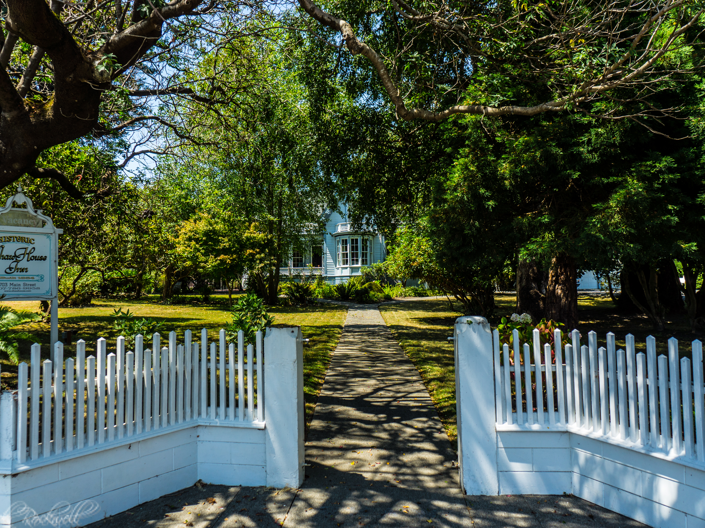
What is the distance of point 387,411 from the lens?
606cm

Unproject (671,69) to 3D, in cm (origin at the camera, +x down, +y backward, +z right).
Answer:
(-300, -682, 492)

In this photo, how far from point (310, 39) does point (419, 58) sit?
423 cm

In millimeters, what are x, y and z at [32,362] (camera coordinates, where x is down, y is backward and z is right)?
(709, -3094, -2301)

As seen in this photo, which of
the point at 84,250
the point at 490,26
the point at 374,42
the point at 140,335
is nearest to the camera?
the point at 140,335

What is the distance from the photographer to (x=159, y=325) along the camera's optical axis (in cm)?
680

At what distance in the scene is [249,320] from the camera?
6.92 metres

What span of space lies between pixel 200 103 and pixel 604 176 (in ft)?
25.9

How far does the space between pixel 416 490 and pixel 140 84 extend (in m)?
8.78

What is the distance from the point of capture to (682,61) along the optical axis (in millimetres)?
6626

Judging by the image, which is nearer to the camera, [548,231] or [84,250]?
[548,231]

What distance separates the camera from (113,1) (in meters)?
7.00

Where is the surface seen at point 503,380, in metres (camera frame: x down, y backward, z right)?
(1.03, -3.90, 1.34)

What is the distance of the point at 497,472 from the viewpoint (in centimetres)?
387

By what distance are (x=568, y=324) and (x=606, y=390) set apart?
5.86 meters

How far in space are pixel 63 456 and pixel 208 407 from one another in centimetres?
133

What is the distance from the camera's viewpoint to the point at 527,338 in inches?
217

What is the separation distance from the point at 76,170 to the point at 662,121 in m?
12.7

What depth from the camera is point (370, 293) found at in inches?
1010

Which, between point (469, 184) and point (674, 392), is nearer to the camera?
point (674, 392)

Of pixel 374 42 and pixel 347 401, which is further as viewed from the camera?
pixel 374 42

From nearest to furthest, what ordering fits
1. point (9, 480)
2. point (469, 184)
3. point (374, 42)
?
point (9, 480) → point (469, 184) → point (374, 42)

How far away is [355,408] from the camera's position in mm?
6177
